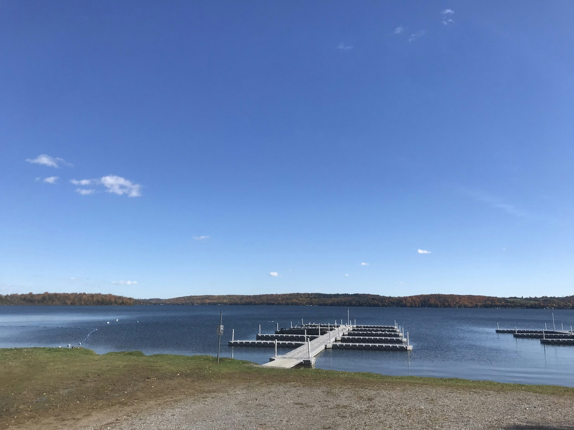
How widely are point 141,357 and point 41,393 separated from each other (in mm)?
9227

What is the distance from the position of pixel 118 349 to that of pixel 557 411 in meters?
45.4

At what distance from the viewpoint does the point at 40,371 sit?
18.5 metres

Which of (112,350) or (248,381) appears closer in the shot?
(248,381)

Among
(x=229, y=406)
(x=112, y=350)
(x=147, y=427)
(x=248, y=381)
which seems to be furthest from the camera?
(x=112, y=350)

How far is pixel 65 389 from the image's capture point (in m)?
15.3

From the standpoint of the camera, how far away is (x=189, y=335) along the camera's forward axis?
62.9 m

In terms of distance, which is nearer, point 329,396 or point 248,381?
point 329,396

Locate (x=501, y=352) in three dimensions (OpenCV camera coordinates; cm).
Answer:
(2498, 1604, 4606)

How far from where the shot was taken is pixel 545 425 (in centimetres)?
1110

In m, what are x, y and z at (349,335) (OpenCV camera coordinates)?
(9.41, 18.17, 59.62)

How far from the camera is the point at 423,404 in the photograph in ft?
43.4

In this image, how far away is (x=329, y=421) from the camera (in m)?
11.5

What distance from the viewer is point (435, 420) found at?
11484 mm

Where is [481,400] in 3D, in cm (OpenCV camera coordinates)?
(691, 657, 1403)

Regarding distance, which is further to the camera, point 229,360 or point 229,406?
point 229,360

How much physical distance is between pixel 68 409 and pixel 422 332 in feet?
241

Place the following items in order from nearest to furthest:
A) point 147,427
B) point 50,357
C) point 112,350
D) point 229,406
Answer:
point 147,427
point 229,406
point 50,357
point 112,350

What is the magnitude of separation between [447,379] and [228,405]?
12.0m

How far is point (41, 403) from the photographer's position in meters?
13.5

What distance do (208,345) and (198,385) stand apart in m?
33.6

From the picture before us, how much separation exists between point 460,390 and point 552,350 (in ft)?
144

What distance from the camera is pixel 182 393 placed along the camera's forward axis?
590 inches
